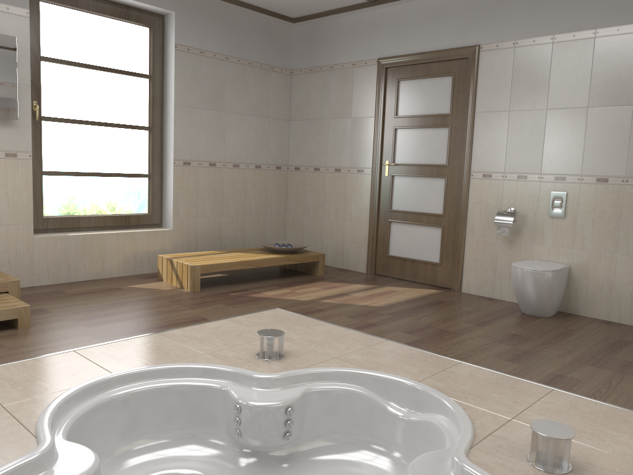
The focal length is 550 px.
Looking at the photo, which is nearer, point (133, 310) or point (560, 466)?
point (560, 466)

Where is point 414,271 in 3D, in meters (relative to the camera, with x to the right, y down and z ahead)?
(0.93, 0.33, 5.23)

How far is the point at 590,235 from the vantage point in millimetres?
4126

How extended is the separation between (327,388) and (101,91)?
11.5ft

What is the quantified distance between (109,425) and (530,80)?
152 inches

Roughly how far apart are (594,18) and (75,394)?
4.18m

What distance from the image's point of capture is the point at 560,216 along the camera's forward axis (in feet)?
14.0

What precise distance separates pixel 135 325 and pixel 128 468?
110cm

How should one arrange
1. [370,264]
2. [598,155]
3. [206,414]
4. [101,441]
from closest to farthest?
[101,441]
[206,414]
[598,155]
[370,264]

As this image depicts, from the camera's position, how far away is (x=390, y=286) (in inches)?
197

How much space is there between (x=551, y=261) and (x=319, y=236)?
8.17ft

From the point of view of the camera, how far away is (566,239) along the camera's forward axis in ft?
13.9

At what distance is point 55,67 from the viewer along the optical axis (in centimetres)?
451

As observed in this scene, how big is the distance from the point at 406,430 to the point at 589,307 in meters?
2.30

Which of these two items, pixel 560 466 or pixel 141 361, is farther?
pixel 141 361

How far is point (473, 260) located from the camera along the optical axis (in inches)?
189

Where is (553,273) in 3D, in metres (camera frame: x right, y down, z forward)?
(1.70, 0.26, 3.94)

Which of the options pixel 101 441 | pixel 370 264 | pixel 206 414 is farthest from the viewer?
pixel 370 264

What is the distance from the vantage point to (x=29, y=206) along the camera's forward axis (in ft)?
14.1

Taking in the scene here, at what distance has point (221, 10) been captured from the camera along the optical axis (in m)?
5.41

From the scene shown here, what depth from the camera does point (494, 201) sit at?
15.2 ft

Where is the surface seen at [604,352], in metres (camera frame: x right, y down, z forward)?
(1.73, 0.69, 3.30)

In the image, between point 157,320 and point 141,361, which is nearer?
point 141,361
